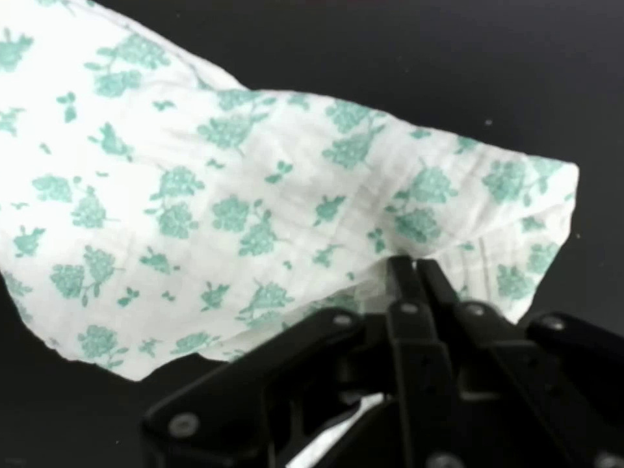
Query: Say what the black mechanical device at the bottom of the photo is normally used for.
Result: Gripping and moving objects.
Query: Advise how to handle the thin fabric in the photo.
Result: Pinch it gently and avoid snagging it.
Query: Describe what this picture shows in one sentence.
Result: A black robotic gripper is at a piece of white cloth with a green floral print, which lies on a dark surface.
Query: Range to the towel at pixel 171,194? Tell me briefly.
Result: Roughly 16.7 centimeters.
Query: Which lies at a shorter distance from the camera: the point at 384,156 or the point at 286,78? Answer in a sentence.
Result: The point at 384,156 is closest.
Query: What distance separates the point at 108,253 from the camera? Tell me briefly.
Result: Depth: 17.7 centimeters.
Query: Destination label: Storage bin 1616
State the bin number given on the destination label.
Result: 1616
